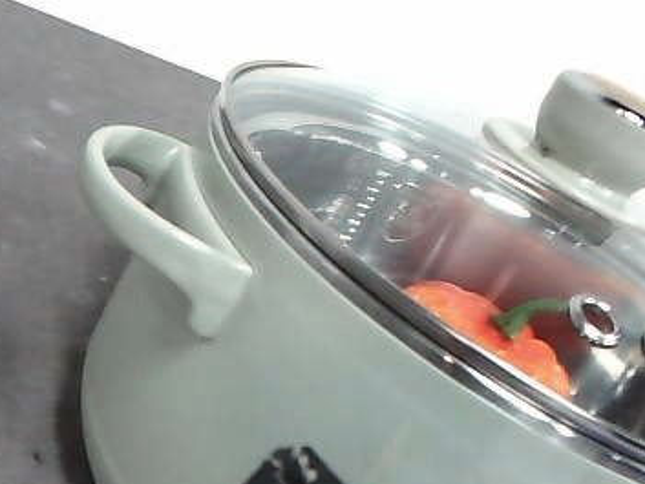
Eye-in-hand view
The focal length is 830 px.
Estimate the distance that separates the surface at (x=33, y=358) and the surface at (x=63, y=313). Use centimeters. The distance is about 3.8 cm.
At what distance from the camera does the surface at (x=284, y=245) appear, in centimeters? Roughly 20.8 cm from the viewpoint.
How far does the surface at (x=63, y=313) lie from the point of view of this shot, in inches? It's 14.4 in away.
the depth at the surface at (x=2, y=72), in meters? About 0.565 m from the camera.
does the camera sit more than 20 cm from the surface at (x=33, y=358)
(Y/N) Y
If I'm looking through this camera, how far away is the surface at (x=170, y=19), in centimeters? It's about 76.8 cm away.
